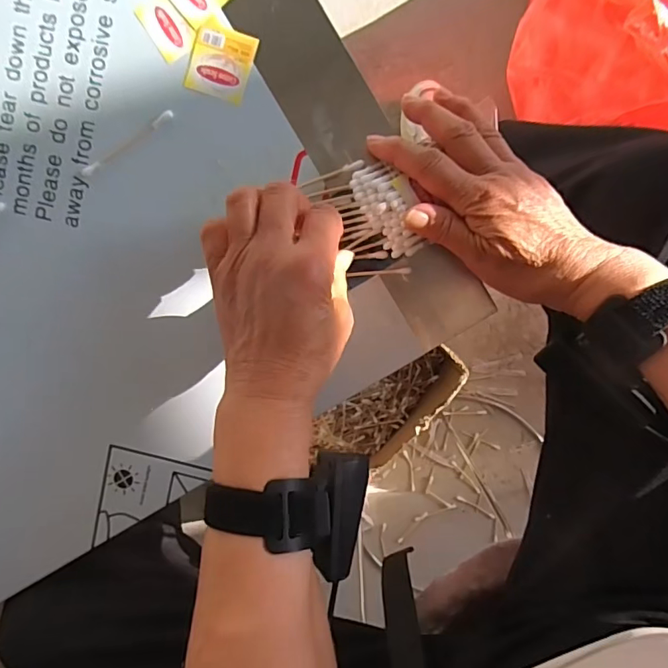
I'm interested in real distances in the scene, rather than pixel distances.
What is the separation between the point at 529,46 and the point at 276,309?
618mm

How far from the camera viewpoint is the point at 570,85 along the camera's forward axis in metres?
0.649

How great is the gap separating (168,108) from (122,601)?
363mm

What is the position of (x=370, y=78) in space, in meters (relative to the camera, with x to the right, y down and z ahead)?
(0.057, -0.396, 0.749)

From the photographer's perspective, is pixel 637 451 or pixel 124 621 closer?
pixel 637 451

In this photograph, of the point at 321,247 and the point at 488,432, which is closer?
the point at 321,247

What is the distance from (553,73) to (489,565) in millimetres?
633

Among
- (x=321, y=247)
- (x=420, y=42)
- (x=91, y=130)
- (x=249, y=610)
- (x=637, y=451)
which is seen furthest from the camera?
(x=420, y=42)

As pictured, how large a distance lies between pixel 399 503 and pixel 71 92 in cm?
72.6

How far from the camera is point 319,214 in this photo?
0.279 m

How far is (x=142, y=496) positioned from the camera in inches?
14.05

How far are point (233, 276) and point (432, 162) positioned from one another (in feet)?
0.455

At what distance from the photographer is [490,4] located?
0.733m

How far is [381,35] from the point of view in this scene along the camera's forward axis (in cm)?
74.5

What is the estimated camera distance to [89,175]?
330 mm

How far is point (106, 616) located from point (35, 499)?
10.7 centimetres

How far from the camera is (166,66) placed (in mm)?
320

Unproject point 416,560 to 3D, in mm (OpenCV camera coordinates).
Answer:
(161, 443, 943)

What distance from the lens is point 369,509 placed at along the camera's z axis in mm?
823

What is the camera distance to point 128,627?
371 millimetres

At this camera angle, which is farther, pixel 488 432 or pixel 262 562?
pixel 488 432

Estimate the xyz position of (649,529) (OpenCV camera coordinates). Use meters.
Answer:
(0.191, 0.118, 0.292)

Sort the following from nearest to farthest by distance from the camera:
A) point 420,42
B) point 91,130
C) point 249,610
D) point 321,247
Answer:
point 249,610, point 321,247, point 91,130, point 420,42
